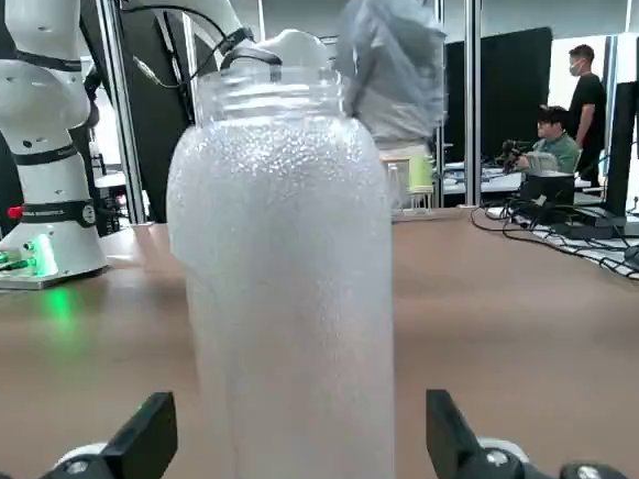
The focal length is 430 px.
how far away is the spot at [26, 62] from the camera in this shot
28.7 in
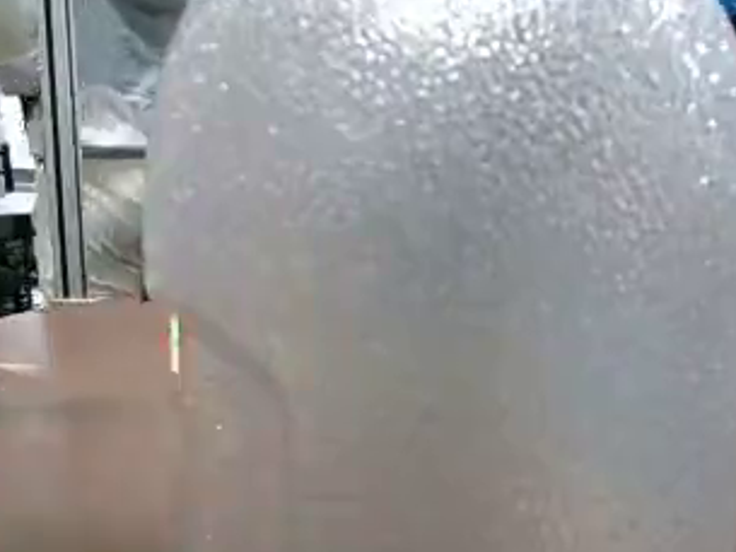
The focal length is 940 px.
how far away is the spot at [73, 220] from the camera in this shot
58.8 in
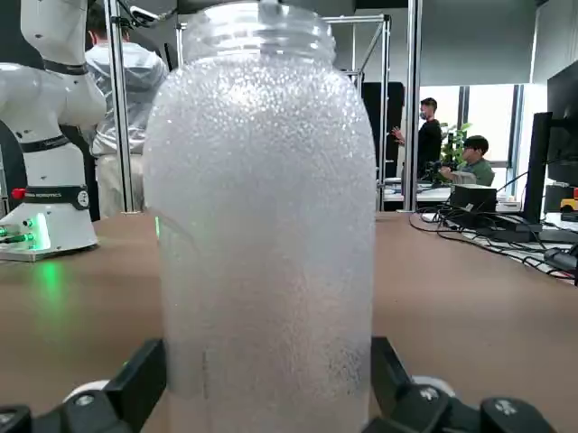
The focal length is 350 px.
how far away is the spot at [333, 306] from the camera in this shot
4.7 in
